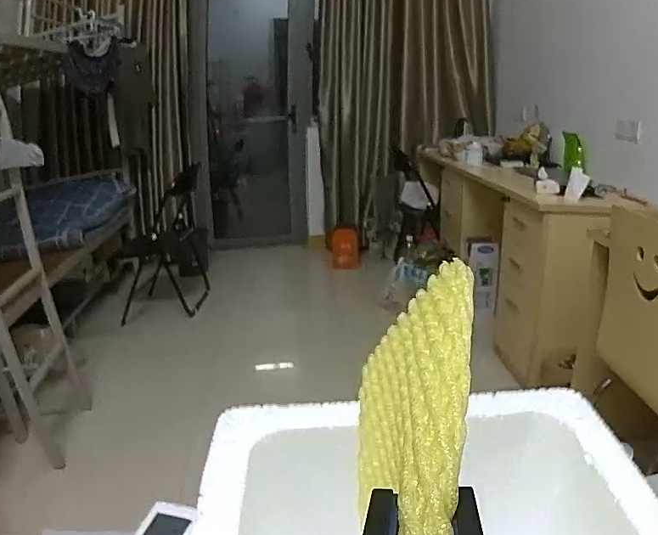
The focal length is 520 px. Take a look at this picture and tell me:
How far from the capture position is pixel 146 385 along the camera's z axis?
80.84 inches

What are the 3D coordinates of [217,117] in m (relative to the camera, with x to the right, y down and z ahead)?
(-0.817, -1.091, 3.620)

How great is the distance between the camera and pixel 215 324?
259.3cm

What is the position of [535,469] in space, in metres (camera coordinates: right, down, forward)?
(0.096, 0.094, 0.219)

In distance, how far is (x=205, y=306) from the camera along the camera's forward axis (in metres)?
2.839

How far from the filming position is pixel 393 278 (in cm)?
256.3

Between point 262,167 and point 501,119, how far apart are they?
169.0 centimetres

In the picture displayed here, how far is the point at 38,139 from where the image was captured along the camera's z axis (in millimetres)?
3308

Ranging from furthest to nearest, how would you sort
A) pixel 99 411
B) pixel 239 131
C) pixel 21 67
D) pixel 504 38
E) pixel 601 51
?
pixel 239 131 > pixel 504 38 > pixel 21 67 > pixel 601 51 > pixel 99 411

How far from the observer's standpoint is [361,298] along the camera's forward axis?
282.8cm

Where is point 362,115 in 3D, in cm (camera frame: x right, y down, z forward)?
(20.0, -103.4, 345.6)

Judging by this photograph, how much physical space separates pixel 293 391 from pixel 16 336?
1.205 metres

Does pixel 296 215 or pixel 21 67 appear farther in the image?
pixel 296 215

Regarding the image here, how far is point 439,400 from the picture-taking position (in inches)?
4.75

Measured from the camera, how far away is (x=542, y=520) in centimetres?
21.5

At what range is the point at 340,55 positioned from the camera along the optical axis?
3353mm

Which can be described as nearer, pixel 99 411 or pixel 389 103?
pixel 99 411

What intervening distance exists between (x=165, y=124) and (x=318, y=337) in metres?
1.981

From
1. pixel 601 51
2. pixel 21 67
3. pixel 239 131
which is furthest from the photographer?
pixel 239 131

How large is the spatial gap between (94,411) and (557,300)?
5.867 feet

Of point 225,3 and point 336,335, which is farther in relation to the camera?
point 225,3

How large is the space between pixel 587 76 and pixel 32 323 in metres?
2.790

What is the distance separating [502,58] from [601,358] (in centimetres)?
268.1
